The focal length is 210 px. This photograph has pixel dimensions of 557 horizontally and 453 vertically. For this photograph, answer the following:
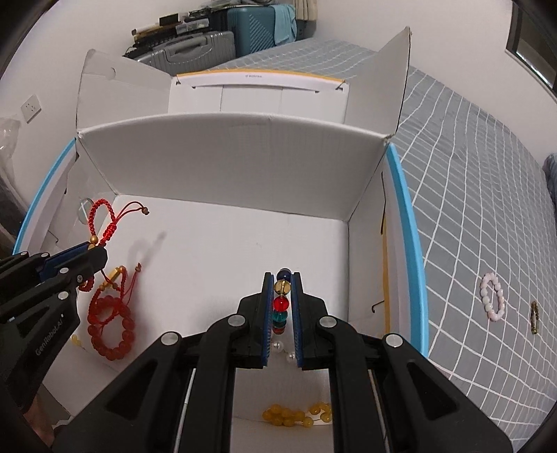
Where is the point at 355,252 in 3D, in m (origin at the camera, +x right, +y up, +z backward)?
(0.068, -0.025, -0.199)

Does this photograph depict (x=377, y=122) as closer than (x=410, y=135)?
Yes

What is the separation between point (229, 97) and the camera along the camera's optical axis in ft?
1.081

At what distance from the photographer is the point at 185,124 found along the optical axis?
0.148 metres

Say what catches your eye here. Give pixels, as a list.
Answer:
- red bead bracelet (111, 328)
- pink bead bracelet (493, 301)
- grey checked bedspread (470, 209)
- multicoloured bead bracelet (281, 303)

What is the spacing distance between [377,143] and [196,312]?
0.216 m

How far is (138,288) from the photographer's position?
185mm

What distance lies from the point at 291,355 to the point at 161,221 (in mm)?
205

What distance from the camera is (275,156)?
0.172 metres

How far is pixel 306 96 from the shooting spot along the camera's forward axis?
325mm

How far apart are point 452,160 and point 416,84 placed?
1.565ft

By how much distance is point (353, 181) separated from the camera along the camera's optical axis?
0.602 ft

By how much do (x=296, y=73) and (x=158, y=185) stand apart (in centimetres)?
29.7

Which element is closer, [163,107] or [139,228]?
[139,228]

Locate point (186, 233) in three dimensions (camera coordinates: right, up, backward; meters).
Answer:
(-0.110, -0.007, -0.222)

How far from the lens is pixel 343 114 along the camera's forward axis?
0.330m

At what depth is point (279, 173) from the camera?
0.621 feet

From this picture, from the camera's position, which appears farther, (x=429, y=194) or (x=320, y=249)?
(x=429, y=194)
